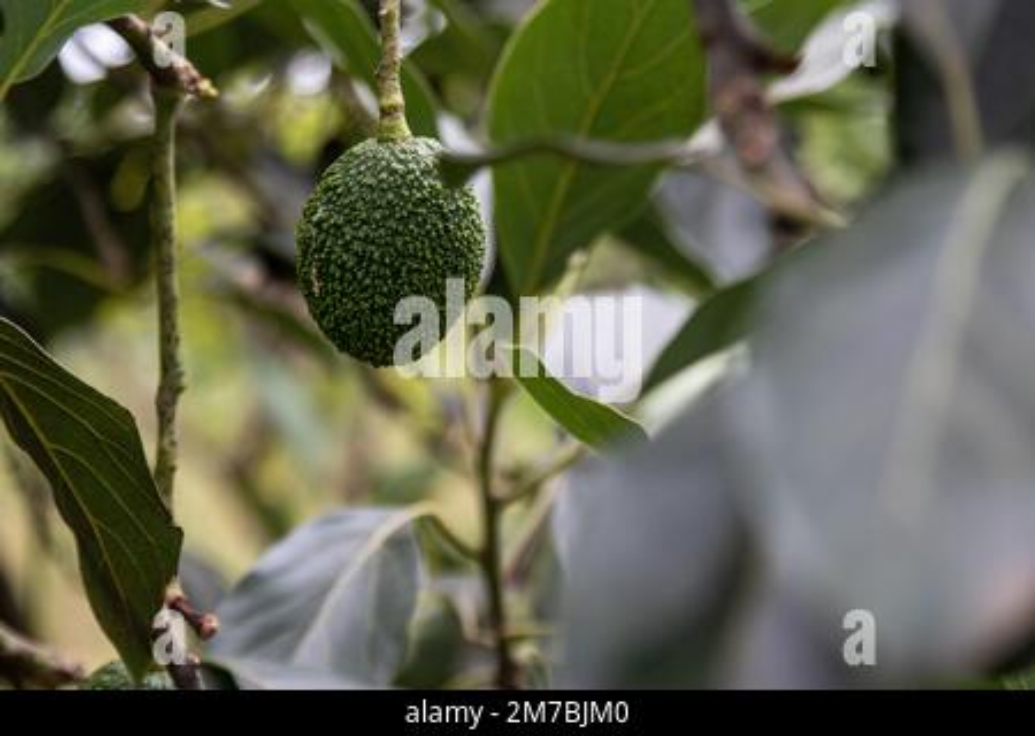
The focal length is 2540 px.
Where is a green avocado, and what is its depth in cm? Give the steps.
Location: (385, 244)
Edges: (346, 353), (424, 139)
Apparent size = √((424 − 346)² + (353 − 139)²) = 228 px
Actual size ≈ 7.7 cm
Distance = focal length × actual size ÷ apparent size = 2540 × 7.7 ÷ 228 = 85.8 cm
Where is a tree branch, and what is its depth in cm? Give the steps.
Location: (495, 541)
Edges: (488, 385), (502, 688)
Apparent size = √((502 − 488)² + (688 − 385)²) = 303 px
Actual size ≈ 13.9 cm
Distance = focal length × actual size ÷ apparent size = 2540 × 13.9 ÷ 303 = 116.5 cm
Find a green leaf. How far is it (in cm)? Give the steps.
Location: (325, 606)
Edges: (233, 672), (424, 514)
Apparent size = √((424 − 233)² + (672 − 514)²) = 248 px
Actual size ≈ 10.5 cm
Distance = focal length × actual size ÷ apparent size = 2540 × 10.5 ÷ 248 = 107.5 cm
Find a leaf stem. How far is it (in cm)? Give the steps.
Location: (166, 288)
Edges: (166, 90), (171, 509)
Apparent size = √((171 − 166)² + (509 − 90)²) = 419 px
Actual size ≈ 15.2 cm
Distance = focal length × actual size ÷ apparent size = 2540 × 15.2 ÷ 419 = 92.1 cm
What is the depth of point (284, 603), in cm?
106.9
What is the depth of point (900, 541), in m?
0.60
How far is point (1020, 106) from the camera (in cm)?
70.9
